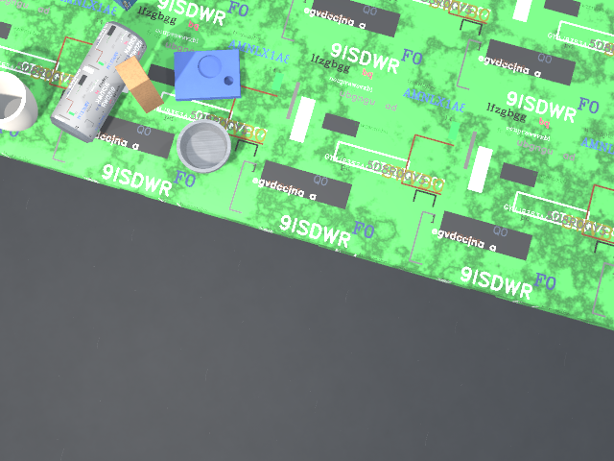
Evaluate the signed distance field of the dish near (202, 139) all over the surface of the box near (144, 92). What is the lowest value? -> 1.8 in
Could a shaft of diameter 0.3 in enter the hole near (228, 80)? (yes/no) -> Yes
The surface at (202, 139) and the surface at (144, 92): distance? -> 3.5 in
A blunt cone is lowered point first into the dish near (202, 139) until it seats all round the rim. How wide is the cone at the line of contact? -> 2.1 in
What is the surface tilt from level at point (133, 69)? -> 0 degrees
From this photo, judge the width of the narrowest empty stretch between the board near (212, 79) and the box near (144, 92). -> 0.6 in
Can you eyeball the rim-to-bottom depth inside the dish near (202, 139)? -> 0.7 in
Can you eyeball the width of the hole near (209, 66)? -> 1.1 in
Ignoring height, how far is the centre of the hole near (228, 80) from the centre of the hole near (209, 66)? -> 1.1 in
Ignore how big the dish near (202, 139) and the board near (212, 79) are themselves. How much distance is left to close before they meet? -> 1.2 in
